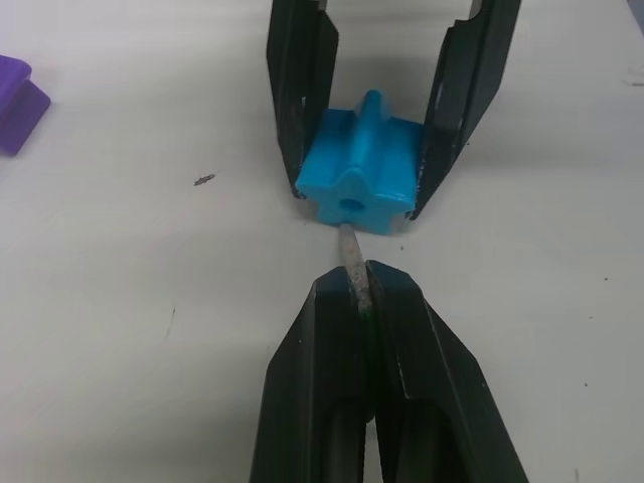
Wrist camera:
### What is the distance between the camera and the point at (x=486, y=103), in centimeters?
Roughly 10.1 centimeters from the viewpoint.

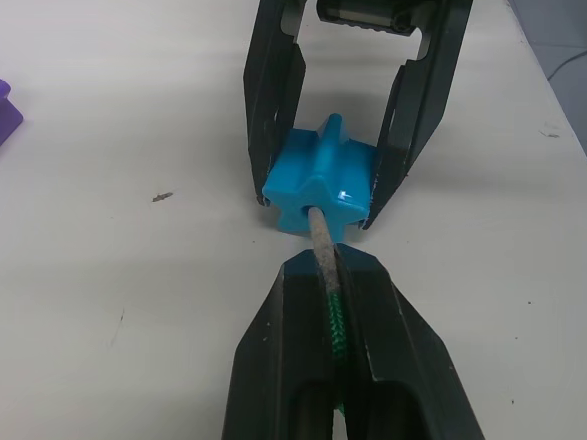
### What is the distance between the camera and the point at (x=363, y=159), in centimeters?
Roughly 13.3 centimeters from the viewpoint.

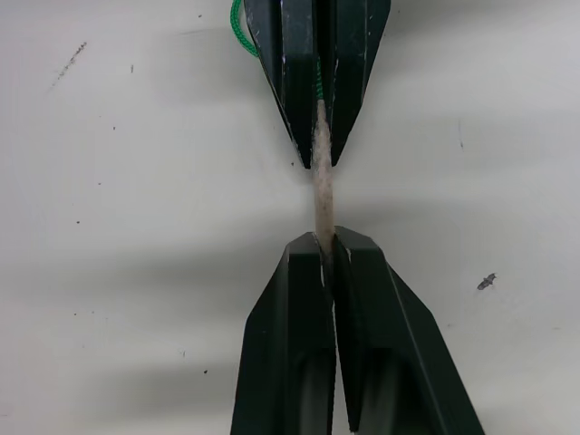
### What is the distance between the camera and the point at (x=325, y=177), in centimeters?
Roughly 9.4 centimeters from the viewpoint.

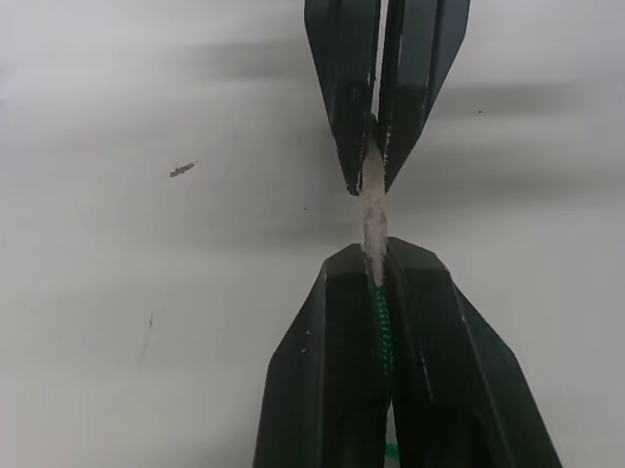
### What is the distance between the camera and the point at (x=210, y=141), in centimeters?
Roughly 15.9 centimeters from the viewpoint.

